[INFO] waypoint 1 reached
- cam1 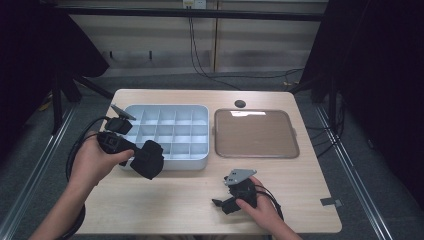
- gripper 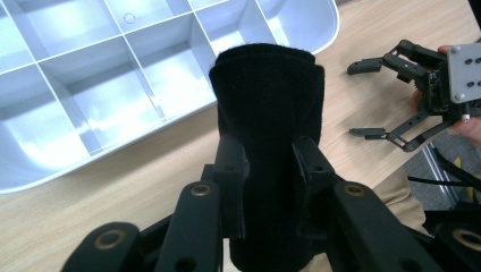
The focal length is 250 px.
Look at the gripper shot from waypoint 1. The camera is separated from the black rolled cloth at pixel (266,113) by 91 mm.
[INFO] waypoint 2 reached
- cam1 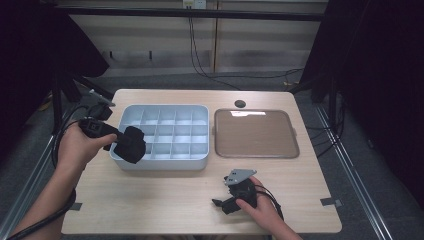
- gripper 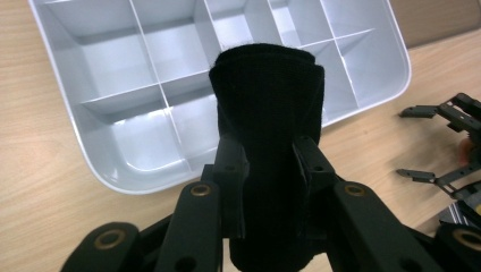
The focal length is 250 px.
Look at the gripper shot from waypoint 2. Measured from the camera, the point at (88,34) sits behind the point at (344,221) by 168 mm.
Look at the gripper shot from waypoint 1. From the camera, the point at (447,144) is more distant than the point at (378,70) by 972 mm.
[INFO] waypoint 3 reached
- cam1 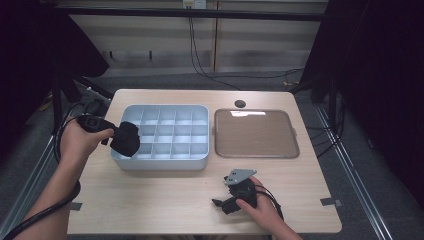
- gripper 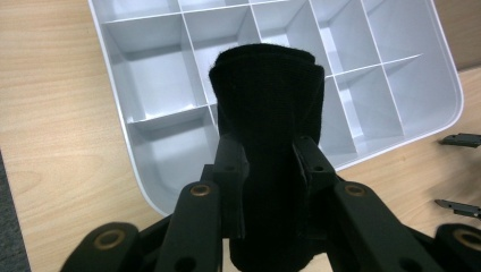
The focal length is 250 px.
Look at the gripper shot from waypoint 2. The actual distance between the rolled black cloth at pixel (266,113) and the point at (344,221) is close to 45 mm.
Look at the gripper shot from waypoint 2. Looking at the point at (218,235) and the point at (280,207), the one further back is the point at (280,207).
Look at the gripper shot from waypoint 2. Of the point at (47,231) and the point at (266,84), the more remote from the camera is the point at (47,231).
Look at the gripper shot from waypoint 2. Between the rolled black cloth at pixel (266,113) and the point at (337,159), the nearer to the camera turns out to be the rolled black cloth at pixel (266,113).
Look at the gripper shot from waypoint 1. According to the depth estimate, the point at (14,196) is 202 mm from the camera.
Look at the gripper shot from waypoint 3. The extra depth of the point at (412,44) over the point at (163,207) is 107 mm.
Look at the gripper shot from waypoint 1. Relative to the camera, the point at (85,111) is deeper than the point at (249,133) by 129 mm.
